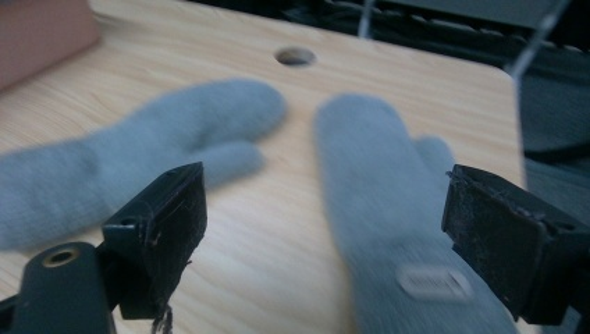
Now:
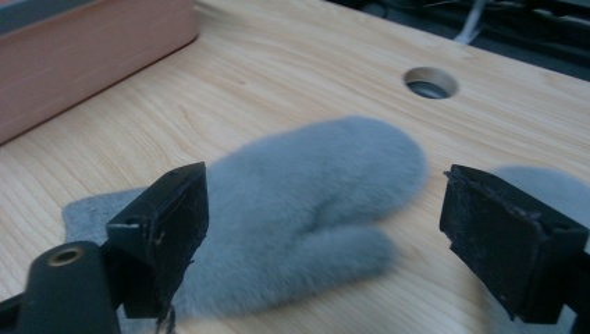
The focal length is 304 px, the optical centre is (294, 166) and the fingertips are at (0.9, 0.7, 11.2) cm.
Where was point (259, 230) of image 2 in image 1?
[157, 148]
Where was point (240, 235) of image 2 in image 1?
[143, 153]
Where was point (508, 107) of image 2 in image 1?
[349, 67]
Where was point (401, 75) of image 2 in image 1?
[273, 53]
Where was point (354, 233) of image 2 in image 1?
[230, 146]
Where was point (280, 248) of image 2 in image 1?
[174, 157]
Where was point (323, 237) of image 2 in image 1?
[208, 151]
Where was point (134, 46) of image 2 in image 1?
[39, 47]
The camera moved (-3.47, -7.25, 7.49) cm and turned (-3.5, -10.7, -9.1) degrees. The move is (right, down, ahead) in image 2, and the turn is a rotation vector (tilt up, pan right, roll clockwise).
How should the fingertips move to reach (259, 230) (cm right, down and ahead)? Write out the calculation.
Match in image 1: (157, 148)
Lens distortion: small
Corrected for the turn = (157, 148) rotated by (3.5, 10.7, 9.1) degrees = (225, 115)
Shift in y = 115 - 230 = -115 px
Pixels from centre = 115 - 166 = -51 px
Depth = (focal length · move down - pixels from centre · move ahead) / shift = (304 · (-7.25) - (-51) · 7.49) / (-115) = (-2204 - (-381.99)) / (-115) = -1822.01 / (-115) = 15.8 cm
Right of the camera = (x - centre x) · depth / focal length = (259 - 294) · 15.8 / 304 = -1.8 cm
Down from the camera = (y - centre y) · depth / focal length = (230 - 166) · 15.8 / 304 = 3.3 cm
From the fingertips = (right, down, depth) - fingertips = (-1.8, 3.3, 15.8) - (0.9, 0.7, 11.2) = (-2.7, 2.6, 4.6) cm
Would closing now pinch that exact spot? no
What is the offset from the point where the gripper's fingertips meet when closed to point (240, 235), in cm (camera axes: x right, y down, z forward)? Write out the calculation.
Match in image 1: (143, 153)
Lens distortion: small
Corrected for the turn = (143, 153) rotated by (3.5, 10.7, 9.1) degrees = (213, 118)
Shift in y = 118 - 235 = -117 px
Pixels from centre = 118 - 166 = -48 px
Depth = (focal length · move down - pixels from centre · move ahead) / shift = (304 · (-7.25) - (-48) · 7.49) / (-117) = (-2204 - (-359.52)) / (-117) = -1844.48 / (-117) = 15.8 cm
Right of the camera = (x - centre x) · depth / focal length = (240 - 294) · 15.8 / 304 = -2.8 cm
Down from the camera = (y - centre y) · depth / focal length = (235 - 166) · 15.8 / 304 = 3.6 cm
From the fingertips = (right, down, depth) - fingertips = (-2.8, 3.6, 15.8) - (0.9, 0.7, 11.2) = (-3.7, 2.9, 4.6) cm
Would closing now pinch that exact spot? no
